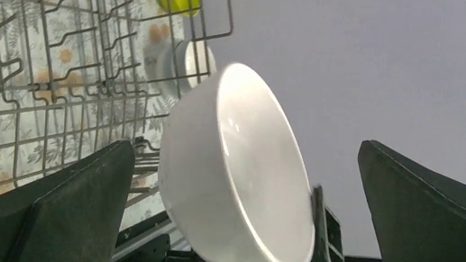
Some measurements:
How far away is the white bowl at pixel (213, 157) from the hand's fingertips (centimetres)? Roughly 1.9 cm
